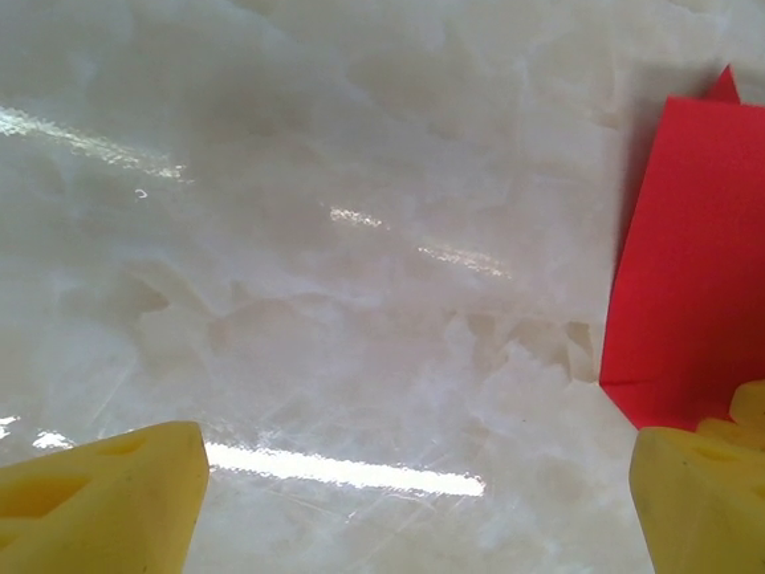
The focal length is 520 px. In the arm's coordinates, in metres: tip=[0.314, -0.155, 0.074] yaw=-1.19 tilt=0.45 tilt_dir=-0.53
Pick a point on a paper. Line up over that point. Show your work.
Paper: pixel (731, 268)
Where the gripper would land: (342, 340)
Error right in the picture ≈ 0.138 m
Error up in the picture ≈ 0.014 m
Picture right, in the arm's axes = (cos(yaw), sin(yaw)) = (cos(-1.19), sin(-1.19)) = (0.372, -0.928)
Picture up, in the arm's axes = (-sin(yaw), cos(yaw)) = (0.928, 0.372)
Move = error right · picture right + error up · picture up = 0.138 · (0.372, -0.928) + 0.014 · (0.928, 0.372) = (0.064, -0.123) m
Goal = tip + move = (0.314, -0.155) + (0.064, -0.123) = (0.378, -0.278) m
Distance to move = √(0.064² + (-0.123)²) = 0.139 m
Lined up already (within 0.02 m)? 0.139 ≥ 0.02, so no
